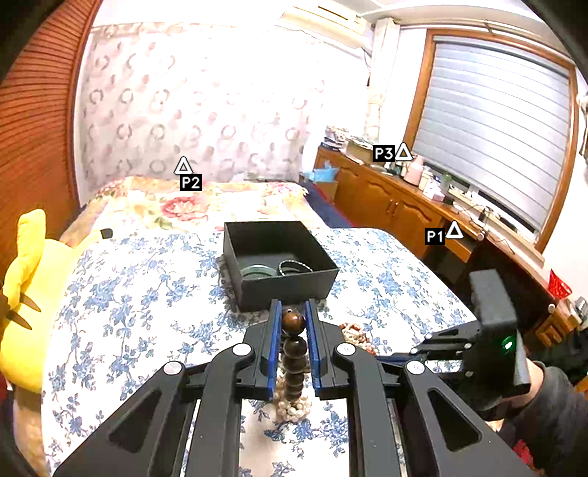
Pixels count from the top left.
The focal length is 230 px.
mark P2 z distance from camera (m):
1.77
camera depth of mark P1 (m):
1.17
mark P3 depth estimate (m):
1.79
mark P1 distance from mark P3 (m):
1.00
